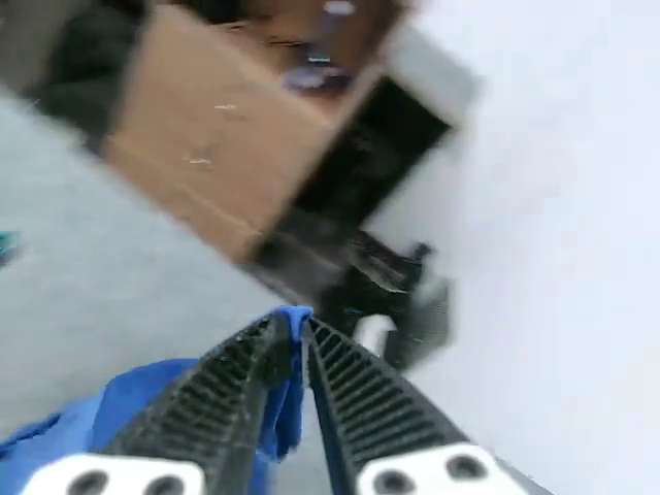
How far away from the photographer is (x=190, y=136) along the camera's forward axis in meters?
1.19

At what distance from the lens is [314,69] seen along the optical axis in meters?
1.17

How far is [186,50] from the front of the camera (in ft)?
3.43

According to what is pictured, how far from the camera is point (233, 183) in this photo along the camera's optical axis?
1.23 m

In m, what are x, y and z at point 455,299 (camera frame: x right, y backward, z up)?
(0.306, -1.097, -0.136)

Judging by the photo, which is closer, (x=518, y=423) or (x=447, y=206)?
(x=518, y=423)

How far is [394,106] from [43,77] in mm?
1076

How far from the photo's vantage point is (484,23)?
4.580ft

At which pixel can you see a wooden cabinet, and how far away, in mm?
(218, 135), 1161 mm

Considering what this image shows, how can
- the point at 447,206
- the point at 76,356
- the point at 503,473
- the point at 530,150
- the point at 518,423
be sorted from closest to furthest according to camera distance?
1. the point at 503,473
2. the point at 76,356
3. the point at 518,423
4. the point at 530,150
5. the point at 447,206

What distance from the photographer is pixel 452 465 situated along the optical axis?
7.7cm

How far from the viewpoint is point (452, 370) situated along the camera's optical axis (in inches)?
38.14

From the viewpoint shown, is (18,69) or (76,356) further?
(18,69)

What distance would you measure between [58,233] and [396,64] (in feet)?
3.04

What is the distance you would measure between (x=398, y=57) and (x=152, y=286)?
94.2cm

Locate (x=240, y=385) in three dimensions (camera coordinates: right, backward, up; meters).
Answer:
(-0.018, -0.099, -0.030)

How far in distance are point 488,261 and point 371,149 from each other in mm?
471

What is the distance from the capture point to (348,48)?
3.789ft

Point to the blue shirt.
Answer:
(291, 385)
